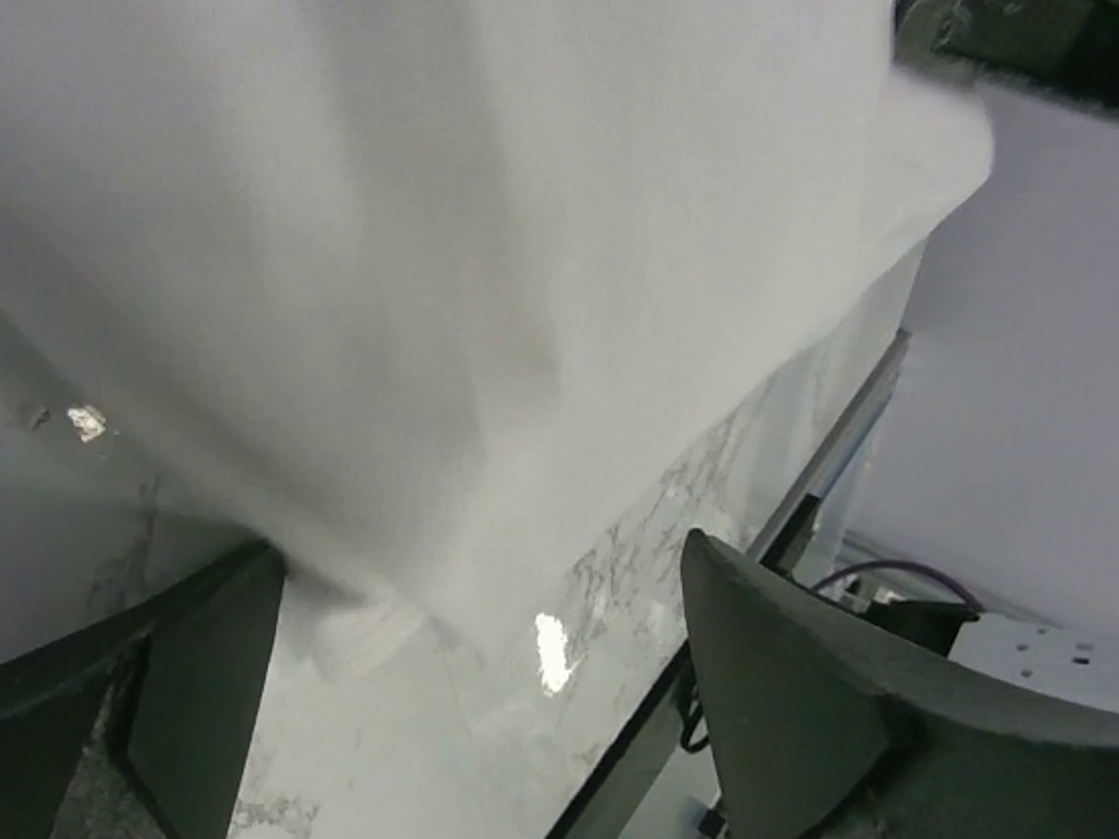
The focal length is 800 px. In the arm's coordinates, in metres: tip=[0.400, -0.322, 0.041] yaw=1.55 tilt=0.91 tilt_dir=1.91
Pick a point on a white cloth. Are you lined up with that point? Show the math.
White cloth: at (256, 212)
Going straight down, the gripper lands at: (390, 507)
Error right in the image ≈ -0.018 m
Error up in the image ≈ 0.064 m
Image right, in the arm's axes = (cos(yaw), sin(yaw)) = (cos(1.55), sin(1.55)) = (0.021, 1.000)
Image up, in the arm's axes = (-sin(yaw), cos(yaw)) = (-1.000, 0.021)
Move = error right * image right + error up * image up = -0.018 * (0.021, 1.000) + 0.064 * (-1.000, 0.021) = (-0.064, -0.017) m
Target = tip + move = (0.400, -0.322) + (-0.064, -0.017) = (0.336, -0.339) m
Length of the move = sqrt((-0.064)^2 + (-0.017)^2) = 0.066 m
Lined up (within 0.02 m)? 0.066 >= 0.02, so no
